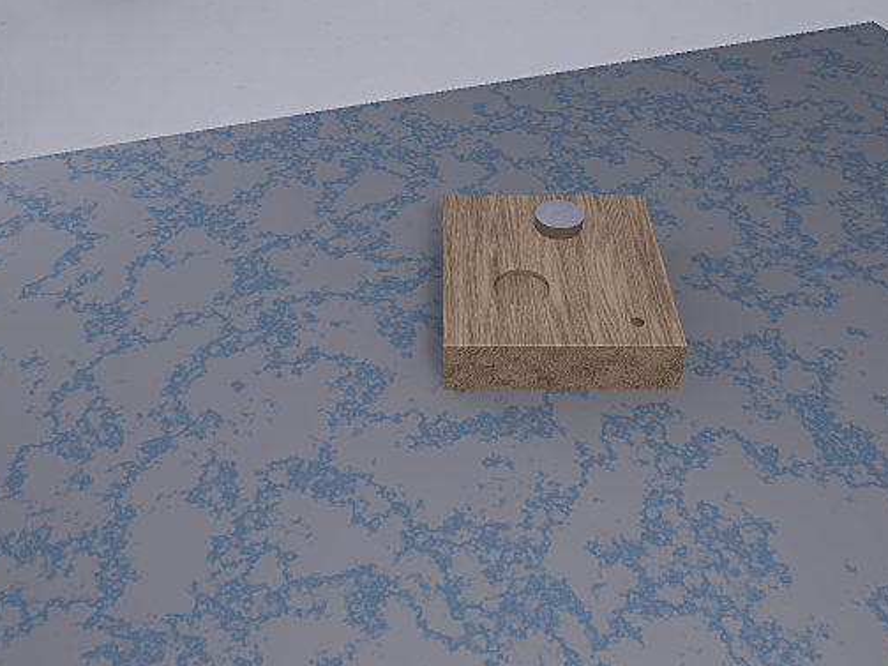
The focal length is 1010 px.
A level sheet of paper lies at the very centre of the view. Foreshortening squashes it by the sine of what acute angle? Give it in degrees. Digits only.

42

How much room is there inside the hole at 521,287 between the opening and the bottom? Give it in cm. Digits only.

0.6

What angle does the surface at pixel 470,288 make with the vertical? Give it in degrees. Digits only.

90

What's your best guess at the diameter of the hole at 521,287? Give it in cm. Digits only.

4.6

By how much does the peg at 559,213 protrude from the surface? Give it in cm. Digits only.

1.2

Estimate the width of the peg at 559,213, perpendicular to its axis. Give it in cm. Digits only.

4.2

